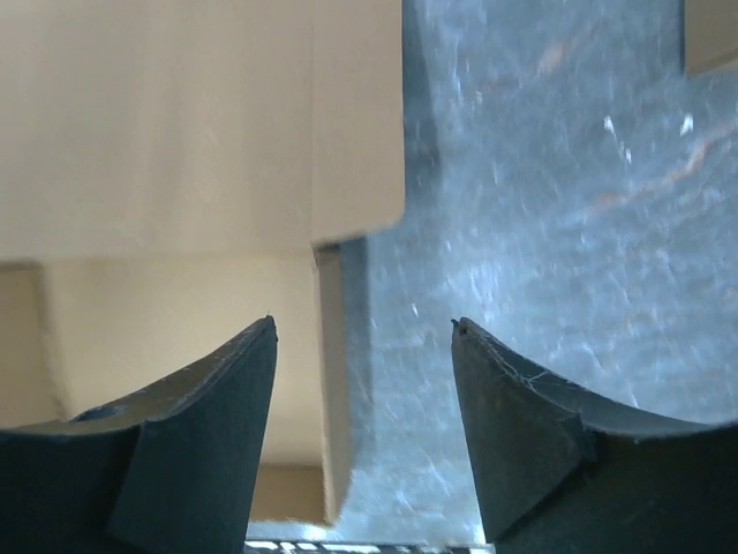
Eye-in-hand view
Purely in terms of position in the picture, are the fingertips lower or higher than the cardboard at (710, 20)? The fingertips are lower in the picture.
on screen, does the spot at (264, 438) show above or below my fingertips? The spot at (264, 438) appears below the fingertips in the 2D image.
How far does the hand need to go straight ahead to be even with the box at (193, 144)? Still 200 millimeters.
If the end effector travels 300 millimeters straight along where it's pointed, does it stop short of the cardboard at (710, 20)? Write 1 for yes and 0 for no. 0
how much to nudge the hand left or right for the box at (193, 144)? About 125 millimeters to the left, I think.
